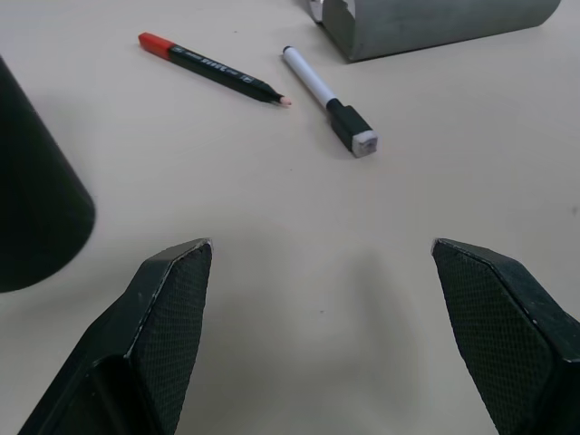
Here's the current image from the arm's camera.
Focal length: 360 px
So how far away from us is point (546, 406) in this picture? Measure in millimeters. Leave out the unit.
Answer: 58
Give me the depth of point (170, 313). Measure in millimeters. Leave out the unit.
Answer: 70
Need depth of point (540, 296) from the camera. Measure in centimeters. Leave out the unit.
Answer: 6.6
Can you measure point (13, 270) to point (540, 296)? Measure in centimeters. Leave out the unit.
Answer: 16.8
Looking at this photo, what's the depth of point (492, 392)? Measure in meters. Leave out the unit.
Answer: 0.072
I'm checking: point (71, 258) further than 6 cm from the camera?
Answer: Yes.
